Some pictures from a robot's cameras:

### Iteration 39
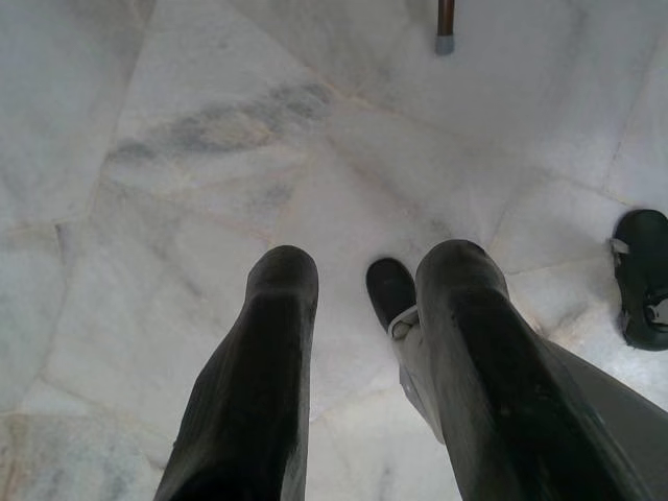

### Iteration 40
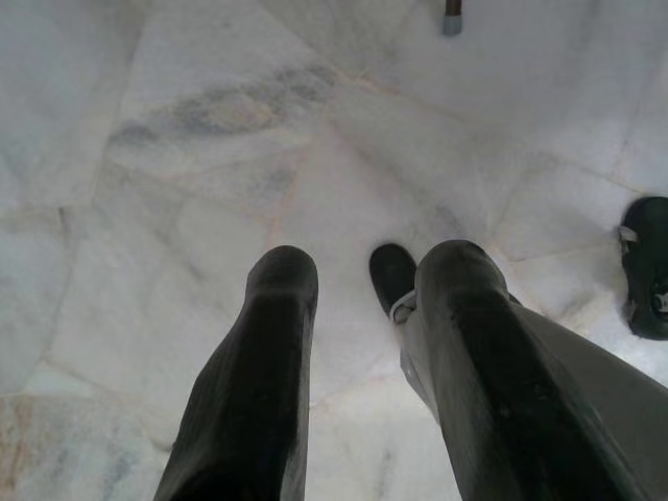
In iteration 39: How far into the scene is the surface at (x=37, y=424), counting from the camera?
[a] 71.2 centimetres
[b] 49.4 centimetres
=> a
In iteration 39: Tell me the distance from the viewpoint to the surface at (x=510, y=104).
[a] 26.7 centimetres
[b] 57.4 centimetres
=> b
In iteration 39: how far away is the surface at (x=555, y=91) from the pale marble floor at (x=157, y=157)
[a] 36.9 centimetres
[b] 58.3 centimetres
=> b
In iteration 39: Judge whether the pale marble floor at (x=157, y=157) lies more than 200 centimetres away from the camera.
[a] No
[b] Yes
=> a
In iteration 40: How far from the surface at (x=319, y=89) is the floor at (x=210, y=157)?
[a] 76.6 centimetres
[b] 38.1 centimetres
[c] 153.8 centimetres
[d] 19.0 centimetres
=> d
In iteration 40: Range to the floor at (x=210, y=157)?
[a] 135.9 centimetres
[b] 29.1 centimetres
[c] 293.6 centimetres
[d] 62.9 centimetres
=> d
